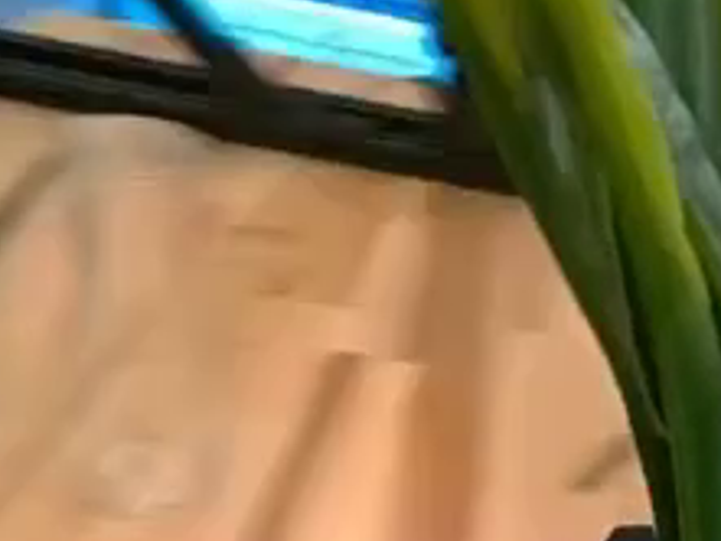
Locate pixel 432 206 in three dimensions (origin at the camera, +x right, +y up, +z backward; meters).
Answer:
(0.048, 0.041, -0.702)

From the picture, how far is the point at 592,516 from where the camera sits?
44.8 centimetres

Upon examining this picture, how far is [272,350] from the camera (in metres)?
0.544

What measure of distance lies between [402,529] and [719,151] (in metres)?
0.377

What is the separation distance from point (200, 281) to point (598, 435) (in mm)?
227

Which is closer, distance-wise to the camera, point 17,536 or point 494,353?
point 17,536

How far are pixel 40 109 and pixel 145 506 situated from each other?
40.1 cm

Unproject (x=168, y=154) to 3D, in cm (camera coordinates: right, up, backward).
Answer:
(-11.5, 7.0, -72.9)

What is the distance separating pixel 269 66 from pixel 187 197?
233 mm

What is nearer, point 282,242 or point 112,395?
point 112,395

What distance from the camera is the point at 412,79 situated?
884mm

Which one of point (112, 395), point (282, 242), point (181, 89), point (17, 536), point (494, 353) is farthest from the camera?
point (181, 89)

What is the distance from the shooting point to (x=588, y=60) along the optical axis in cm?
7.3

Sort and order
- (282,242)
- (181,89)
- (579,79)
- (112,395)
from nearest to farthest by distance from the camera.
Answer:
(579,79)
(112,395)
(282,242)
(181,89)

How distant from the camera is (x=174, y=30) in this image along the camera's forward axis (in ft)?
2.449

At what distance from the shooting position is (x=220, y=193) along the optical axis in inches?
27.18

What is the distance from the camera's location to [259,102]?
2.521ft

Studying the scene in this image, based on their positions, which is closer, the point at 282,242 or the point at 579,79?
the point at 579,79

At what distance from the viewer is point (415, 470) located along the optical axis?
46.9 centimetres

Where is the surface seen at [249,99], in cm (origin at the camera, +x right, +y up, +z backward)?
(-6.8, 11.3, -76.9)

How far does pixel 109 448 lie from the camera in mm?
470

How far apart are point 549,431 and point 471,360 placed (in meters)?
0.067

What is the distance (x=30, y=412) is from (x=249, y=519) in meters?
0.113
